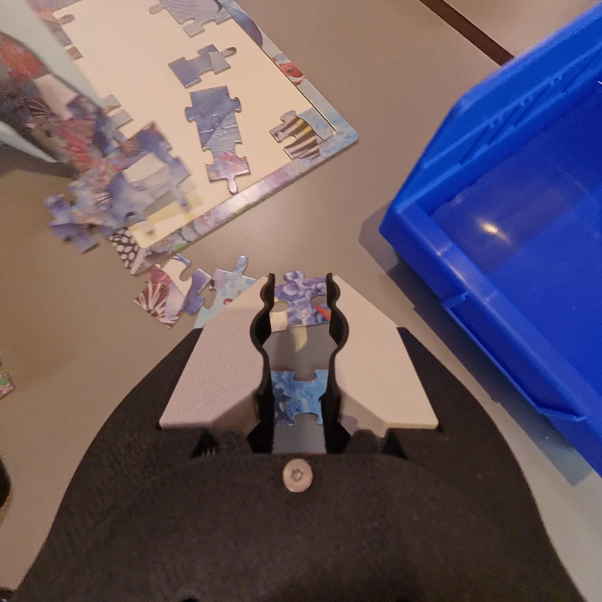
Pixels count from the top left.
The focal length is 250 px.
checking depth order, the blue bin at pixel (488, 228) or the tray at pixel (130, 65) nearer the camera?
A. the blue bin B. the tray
A
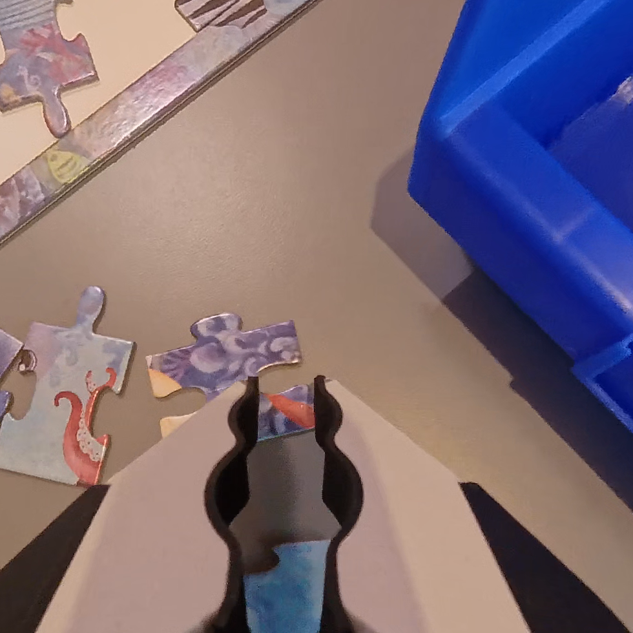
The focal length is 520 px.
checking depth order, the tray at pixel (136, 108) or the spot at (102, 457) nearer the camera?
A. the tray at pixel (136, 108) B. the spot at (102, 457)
B
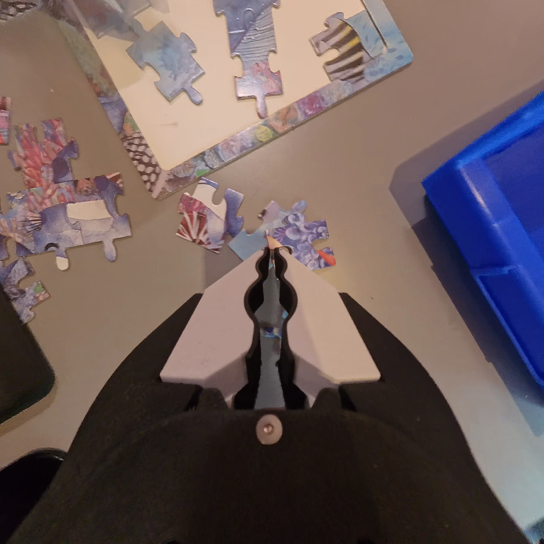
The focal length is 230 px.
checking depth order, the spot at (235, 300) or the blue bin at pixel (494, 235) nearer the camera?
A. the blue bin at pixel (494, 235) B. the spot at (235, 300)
B
